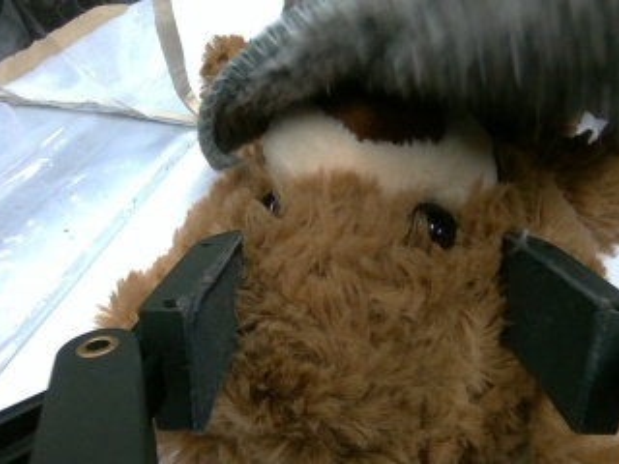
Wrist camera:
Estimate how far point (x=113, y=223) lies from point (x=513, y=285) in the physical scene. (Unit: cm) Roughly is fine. 23
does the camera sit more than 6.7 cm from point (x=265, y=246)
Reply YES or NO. YES.
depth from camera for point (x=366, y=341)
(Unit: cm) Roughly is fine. 8
